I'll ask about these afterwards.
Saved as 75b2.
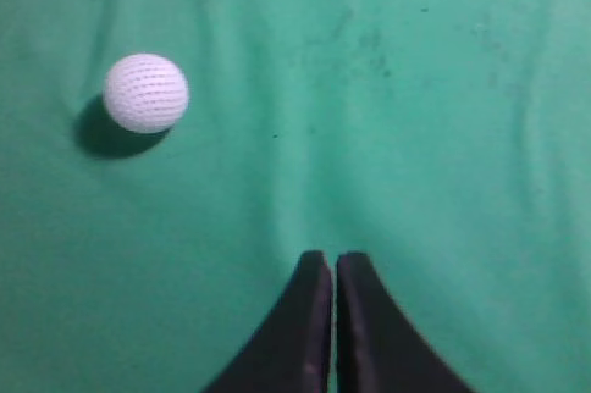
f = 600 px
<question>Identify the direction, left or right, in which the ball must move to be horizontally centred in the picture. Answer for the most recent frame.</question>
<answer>right</answer>
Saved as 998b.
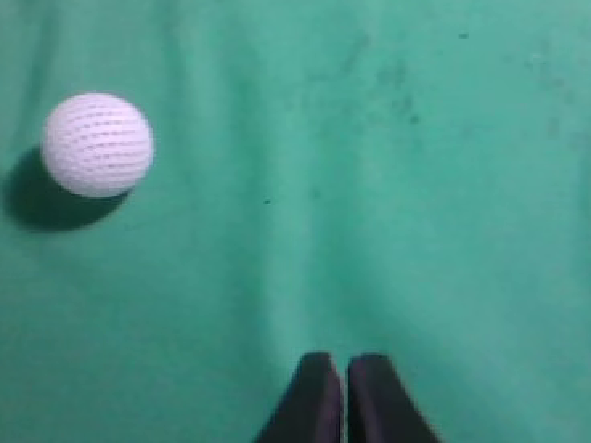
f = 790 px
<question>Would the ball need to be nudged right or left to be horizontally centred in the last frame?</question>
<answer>right</answer>
